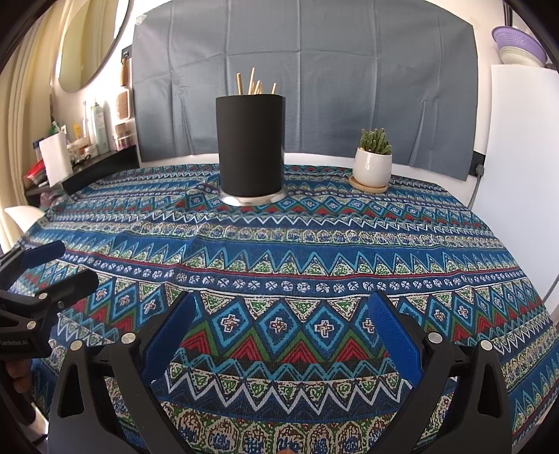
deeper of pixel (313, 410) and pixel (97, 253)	Pixel (97, 253)
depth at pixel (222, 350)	13 centimetres
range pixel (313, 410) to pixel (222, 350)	7 centimetres
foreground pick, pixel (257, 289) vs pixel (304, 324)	Pixel (304, 324)
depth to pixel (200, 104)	53 centimetres
